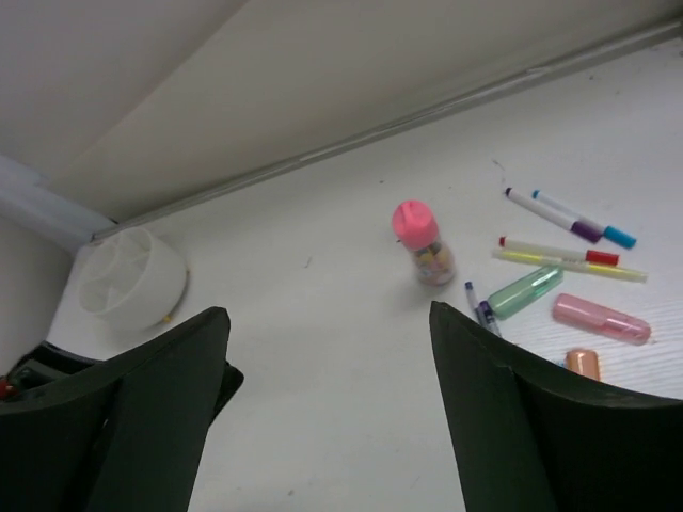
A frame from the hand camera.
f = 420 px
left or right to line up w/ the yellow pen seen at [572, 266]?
right
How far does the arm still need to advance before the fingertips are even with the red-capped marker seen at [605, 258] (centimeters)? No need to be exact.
~20 cm
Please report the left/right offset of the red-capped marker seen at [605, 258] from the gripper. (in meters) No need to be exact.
right 0.28 m
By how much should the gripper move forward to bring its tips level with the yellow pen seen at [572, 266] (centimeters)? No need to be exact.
~20 cm
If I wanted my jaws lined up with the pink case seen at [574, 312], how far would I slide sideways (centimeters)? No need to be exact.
right 24 cm
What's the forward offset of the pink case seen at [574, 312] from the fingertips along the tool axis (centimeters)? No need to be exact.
~15 cm
